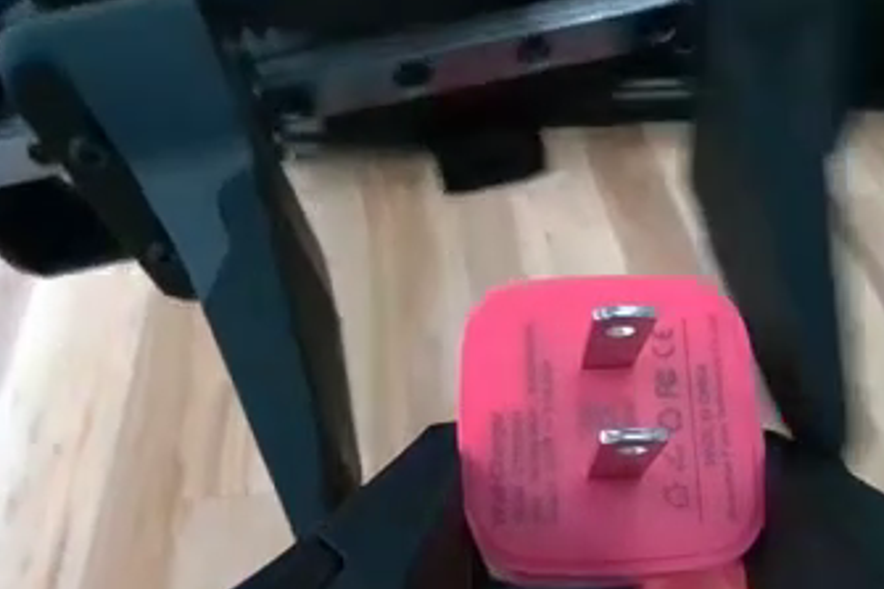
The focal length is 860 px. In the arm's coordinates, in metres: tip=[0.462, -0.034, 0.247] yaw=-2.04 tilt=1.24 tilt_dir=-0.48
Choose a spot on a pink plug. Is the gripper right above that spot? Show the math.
Pink plug: at (613, 434)
Where the gripper would land: (611, 483)
Offset right in the picture: about -0.002 m
Offset up in the picture: about -0.010 m (as if seen from straight overhead; perspective puts the point's pixel above the landing spot)
Picture right, in the arm's axes = (cos(yaw), sin(yaw)) = (cos(-2.04), sin(-2.04)) = (-0.452, -0.892)
Picture up, in the arm's axes = (-sin(yaw), cos(yaw)) = (0.892, -0.452)
Move = offset right * picture right + offset up * picture up = -0.002 * (-0.452, -0.892) + (-0.010) * (0.892, -0.452) = (-0.008, 0.006) m
Target = tip + move = (0.462, -0.034) + (-0.008, 0.006) = (0.454, -0.028) m
Length of the move = sqrt((-0.008)^2 + 0.006^2) = 0.010 m
Lined up (within 0.02 m)? 0.010 < 0.02, so yes
